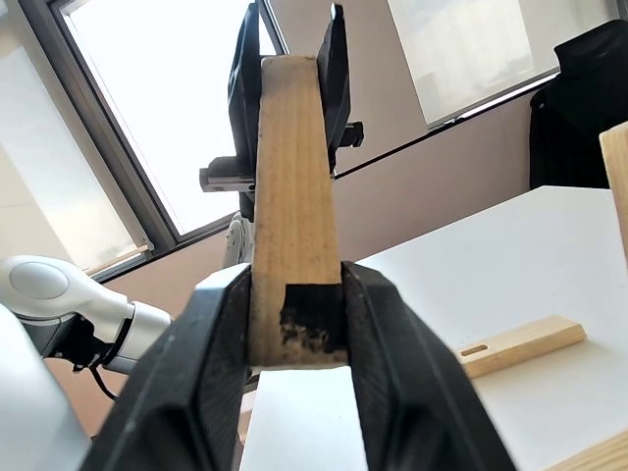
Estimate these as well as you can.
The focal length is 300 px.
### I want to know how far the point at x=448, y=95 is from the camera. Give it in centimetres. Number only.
143.7

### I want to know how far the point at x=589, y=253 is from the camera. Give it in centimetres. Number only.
45.7

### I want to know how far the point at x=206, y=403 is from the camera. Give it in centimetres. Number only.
6.1

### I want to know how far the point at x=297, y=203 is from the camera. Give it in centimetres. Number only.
11.7

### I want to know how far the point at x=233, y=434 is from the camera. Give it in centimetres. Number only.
7.6

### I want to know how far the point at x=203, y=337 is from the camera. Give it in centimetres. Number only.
6.7

